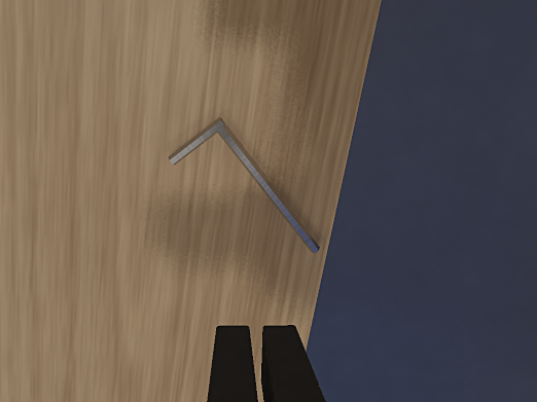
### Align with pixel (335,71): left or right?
right

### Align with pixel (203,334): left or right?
left

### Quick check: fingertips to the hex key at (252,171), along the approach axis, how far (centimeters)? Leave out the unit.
11.2

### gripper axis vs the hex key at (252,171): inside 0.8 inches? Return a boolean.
true

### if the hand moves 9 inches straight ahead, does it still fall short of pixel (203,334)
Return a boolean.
false

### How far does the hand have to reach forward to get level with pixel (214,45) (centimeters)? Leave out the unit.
11.7

